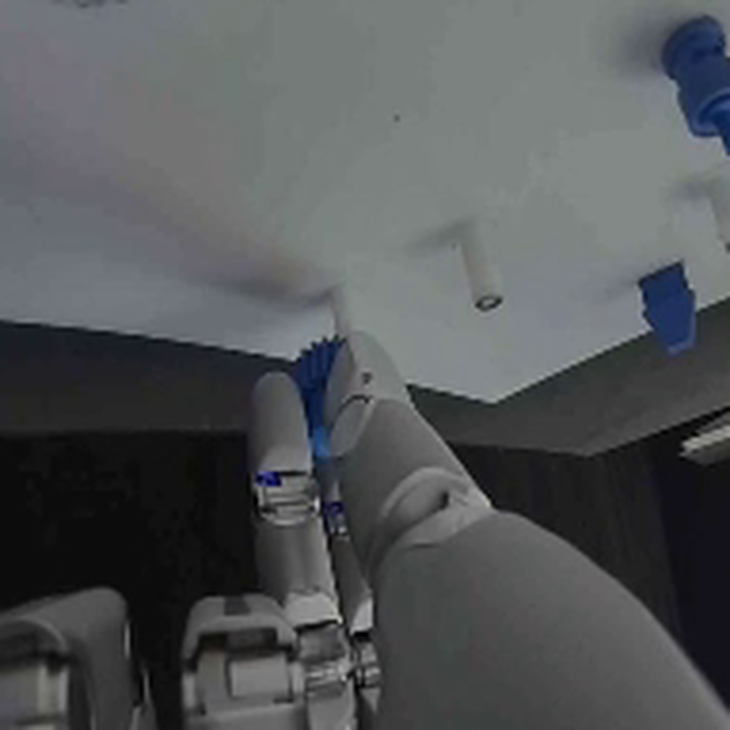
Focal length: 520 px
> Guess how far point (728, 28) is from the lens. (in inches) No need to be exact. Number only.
3
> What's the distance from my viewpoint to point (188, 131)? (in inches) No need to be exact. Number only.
4
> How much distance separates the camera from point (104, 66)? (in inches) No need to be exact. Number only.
3
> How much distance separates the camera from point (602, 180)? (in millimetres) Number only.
124
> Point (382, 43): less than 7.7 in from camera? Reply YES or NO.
YES
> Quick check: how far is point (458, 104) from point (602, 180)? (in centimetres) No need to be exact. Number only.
5
